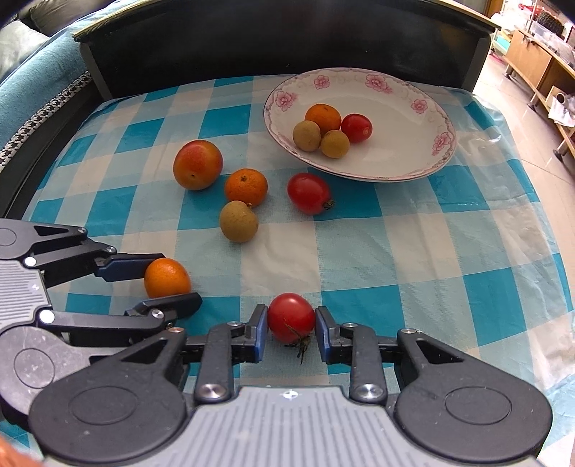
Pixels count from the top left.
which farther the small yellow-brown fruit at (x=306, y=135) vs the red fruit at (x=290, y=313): the small yellow-brown fruit
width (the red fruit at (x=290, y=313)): 2.6cm
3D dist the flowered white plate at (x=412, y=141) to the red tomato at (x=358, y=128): 6.1cm
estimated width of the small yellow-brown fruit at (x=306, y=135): 2.4cm
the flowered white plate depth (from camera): 23.1cm
